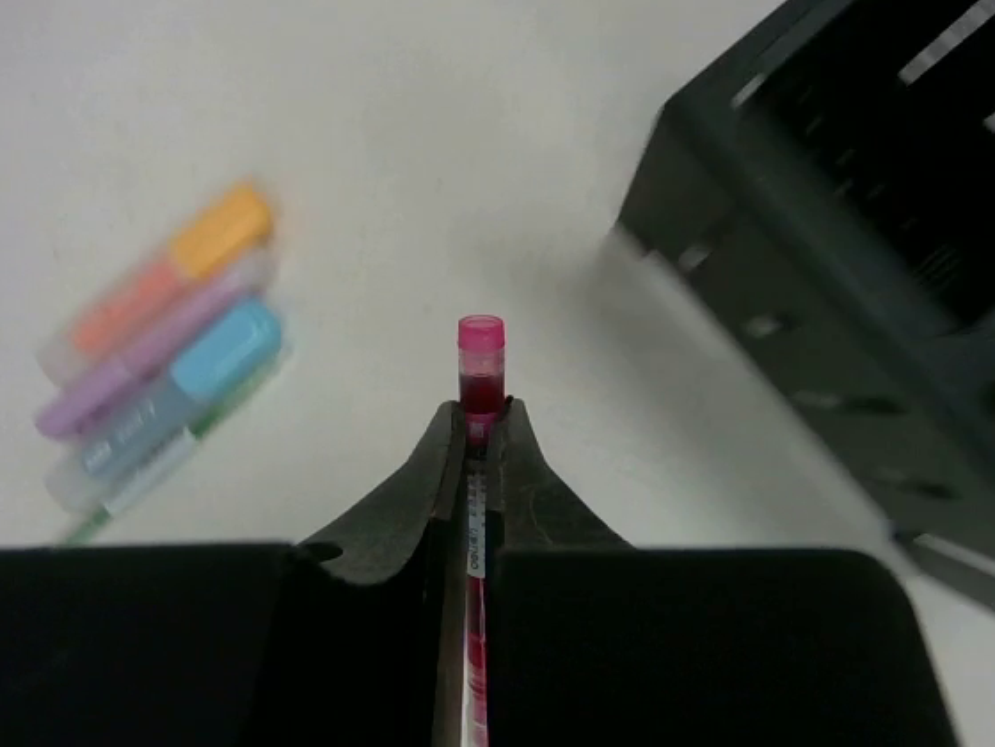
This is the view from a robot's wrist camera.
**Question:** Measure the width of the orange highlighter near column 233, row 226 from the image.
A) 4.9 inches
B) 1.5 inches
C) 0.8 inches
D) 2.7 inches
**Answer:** C

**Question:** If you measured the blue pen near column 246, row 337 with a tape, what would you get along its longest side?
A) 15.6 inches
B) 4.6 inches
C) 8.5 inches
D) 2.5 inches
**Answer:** B

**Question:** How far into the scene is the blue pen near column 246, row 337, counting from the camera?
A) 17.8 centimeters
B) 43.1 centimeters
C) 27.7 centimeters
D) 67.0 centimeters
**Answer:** C

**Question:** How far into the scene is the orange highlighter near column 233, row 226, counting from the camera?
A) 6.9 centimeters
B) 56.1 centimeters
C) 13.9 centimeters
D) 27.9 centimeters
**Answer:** D

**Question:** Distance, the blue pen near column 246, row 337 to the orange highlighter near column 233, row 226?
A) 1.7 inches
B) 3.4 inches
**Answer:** A

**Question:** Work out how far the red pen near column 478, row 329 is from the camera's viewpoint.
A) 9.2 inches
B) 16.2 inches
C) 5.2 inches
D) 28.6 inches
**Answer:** C

